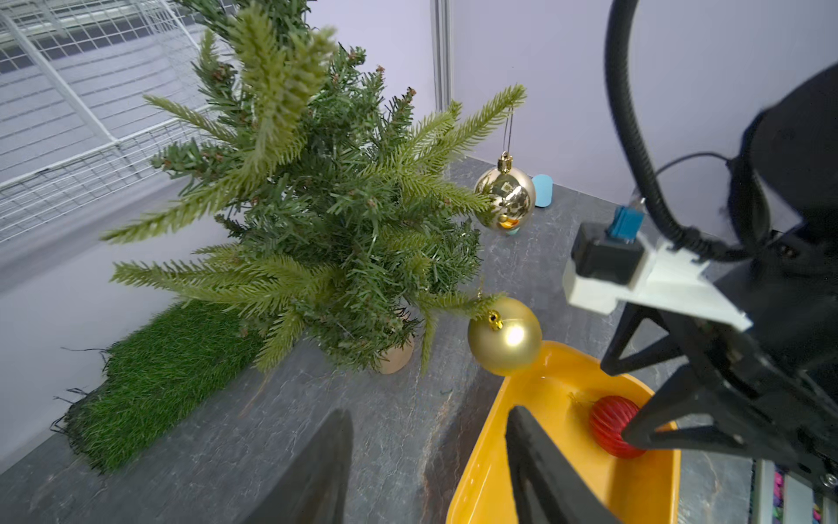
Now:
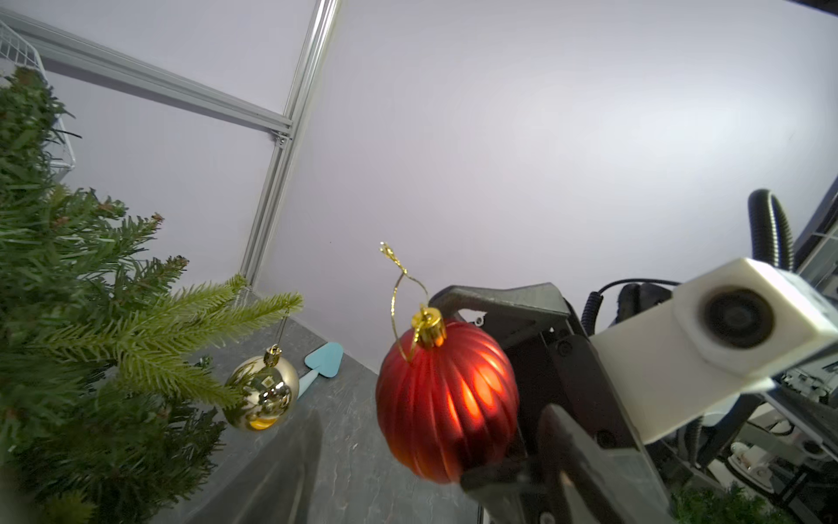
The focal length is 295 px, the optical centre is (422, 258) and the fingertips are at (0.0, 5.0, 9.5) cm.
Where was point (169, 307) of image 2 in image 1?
[416, 138]
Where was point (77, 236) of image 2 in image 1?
[347, 90]
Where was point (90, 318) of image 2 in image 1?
[376, 157]
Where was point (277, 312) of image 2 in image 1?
[501, 112]
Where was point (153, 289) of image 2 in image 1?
[402, 124]
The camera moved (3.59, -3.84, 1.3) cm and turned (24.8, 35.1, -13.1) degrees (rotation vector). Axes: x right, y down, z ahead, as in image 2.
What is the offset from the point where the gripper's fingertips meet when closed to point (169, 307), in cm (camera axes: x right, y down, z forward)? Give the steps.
Same point in image 1: (416, 138)
Lens distortion: small
With the camera's turn undone = (416, 138) rotated by (-24.8, -35.1, 13.1) degrees = (233, 244)
Disparity in x = 233 − 169 = 64 px
Pixels from centre = 233 − 422 = -189 px
Depth = (focal length × move right − pixels from centre × move ahead) ÷ disparity = (295 × 3.59 − (-189) × 1.3) ÷ 64 = (1059.05 − (-245.7)) ÷ 64 = 1304.75 ÷ 64 = 20.4 cm
Right of the camera ≈ -17.6 cm
Down from the camera ≈ 3.2 cm
From the fingertips = (right, down, depth) − fingertips = (-17.6, 3.2, 20.4) − (0.0, 5.0, 9.5) = (-17.6, -1.8, 10.9) cm
Would closing now pinch that exact spot? no
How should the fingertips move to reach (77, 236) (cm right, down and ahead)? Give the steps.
Same point in image 1: (347, 90)
Lens distortion: small
With the camera's turn undone = (347, 90) rotated by (-24.8, -35.1, 13.1) degrees = (164, 167)
Disparity in x = 164 − 77 = 87 px
Pixels from centre = 164 − 422 = -258 px
Depth = (focal length × move right − pixels from centre × move ahead) ÷ disparity = (295 × 3.59 − (-258) × 1.3) ÷ 87 = (1059.05 − (-335.4)) ÷ 87 = 1394.45 ÷ 87 = 16.0 cm
Right of the camera = (x − centre x) × depth ÷ focal length = (77 − 422) × 16.0 ÷ 295 = -18.7 cm
Down from the camera = (y − centre y) × depth ÷ focal length = (236 − 258) × 16.0 ÷ 295 = -1.2 cm
From the fingertips = (right, down, depth) − fingertips = (-18.7, -1.2, 16.0) − (0.0, 5.0, 9.5) = (-18.7, -6.2, 6.5) cm
Would closing now pinch that exact spot? no
